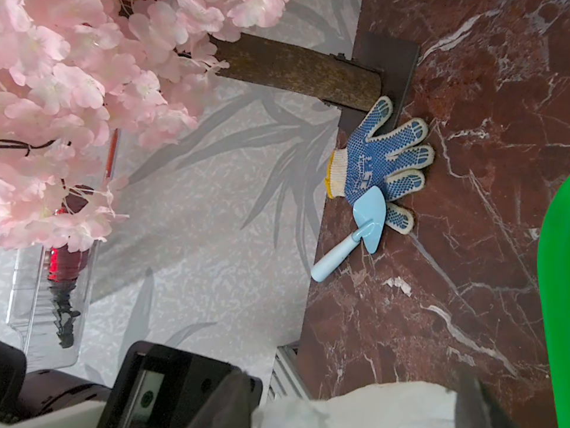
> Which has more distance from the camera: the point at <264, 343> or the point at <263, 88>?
The point at <264, 343>.
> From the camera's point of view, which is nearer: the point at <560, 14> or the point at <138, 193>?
The point at <560, 14>.
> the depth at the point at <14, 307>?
Roughly 24.0 in.
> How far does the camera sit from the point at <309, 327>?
Roughly 27.1 in.
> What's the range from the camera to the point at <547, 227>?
Roughly 8.7 in.
